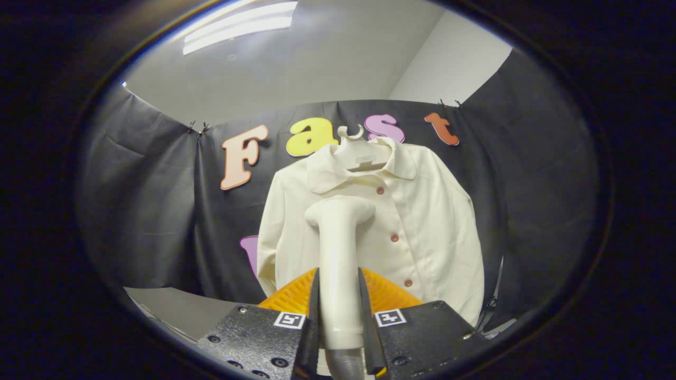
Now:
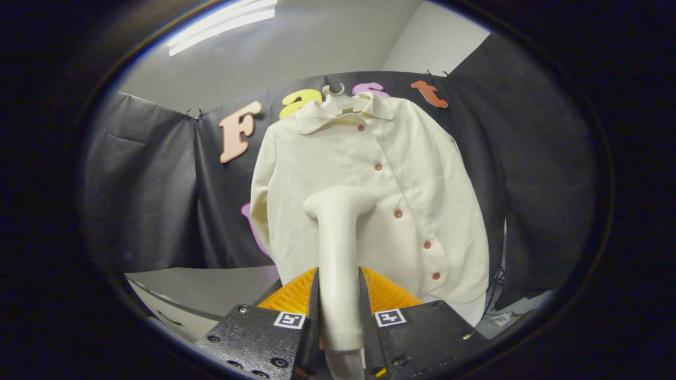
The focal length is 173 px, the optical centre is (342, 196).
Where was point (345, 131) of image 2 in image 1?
[362, 193]
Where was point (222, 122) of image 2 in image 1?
[225, 143]
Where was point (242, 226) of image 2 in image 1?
[241, 258]
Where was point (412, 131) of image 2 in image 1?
[432, 194]
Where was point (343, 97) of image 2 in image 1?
[360, 143]
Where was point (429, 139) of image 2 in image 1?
[447, 201]
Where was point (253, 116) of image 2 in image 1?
[259, 142]
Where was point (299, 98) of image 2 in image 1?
[308, 127]
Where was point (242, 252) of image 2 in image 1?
[240, 282]
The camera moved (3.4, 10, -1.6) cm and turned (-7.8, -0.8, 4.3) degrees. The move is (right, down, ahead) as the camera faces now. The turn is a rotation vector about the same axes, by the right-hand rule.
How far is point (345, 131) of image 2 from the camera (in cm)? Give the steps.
Same point in image 1: (362, 193)
Lens distortion: too large to triangulate
Depth by eye ≈ 33.2 cm
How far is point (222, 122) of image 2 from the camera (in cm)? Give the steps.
Same point in image 1: (225, 143)
Lens distortion: too large to triangulate
Depth by eye ≈ 70.0 cm
